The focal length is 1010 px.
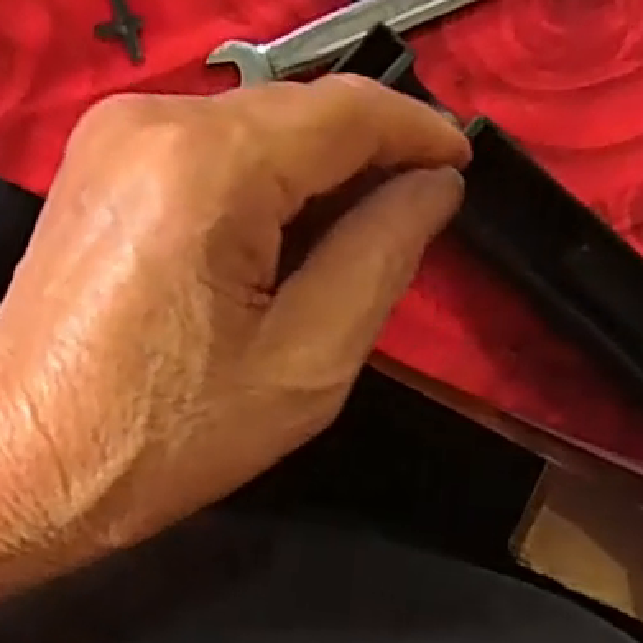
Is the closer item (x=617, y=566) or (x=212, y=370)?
(x=212, y=370)

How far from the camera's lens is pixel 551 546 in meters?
0.31

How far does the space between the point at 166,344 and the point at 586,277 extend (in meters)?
0.13

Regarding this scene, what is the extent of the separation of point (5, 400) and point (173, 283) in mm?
41

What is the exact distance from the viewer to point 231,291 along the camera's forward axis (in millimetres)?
191

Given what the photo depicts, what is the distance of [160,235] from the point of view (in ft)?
0.61

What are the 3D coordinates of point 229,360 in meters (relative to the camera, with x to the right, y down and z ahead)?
(-0.018, 0.008, 0.194)

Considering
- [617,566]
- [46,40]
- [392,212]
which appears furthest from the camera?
[617,566]

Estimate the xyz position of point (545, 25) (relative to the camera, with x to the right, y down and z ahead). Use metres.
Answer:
(0.063, -0.083, 0.285)

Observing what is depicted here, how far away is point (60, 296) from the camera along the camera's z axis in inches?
7.60

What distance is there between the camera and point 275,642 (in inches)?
9.89

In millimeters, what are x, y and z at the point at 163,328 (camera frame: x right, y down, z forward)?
(-30, 1, 188)

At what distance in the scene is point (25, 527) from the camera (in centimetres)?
19.5

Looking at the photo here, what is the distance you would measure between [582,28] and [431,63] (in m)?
0.04

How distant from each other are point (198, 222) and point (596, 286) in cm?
13.1

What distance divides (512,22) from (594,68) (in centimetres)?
2.6

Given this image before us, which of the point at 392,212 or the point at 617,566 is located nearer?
the point at 392,212

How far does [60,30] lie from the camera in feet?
0.91

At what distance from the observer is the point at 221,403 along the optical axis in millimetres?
195

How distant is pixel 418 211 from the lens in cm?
22.3

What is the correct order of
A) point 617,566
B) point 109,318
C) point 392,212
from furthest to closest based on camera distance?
point 617,566 → point 392,212 → point 109,318

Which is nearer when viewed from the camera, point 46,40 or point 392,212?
point 392,212

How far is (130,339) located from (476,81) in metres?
0.15
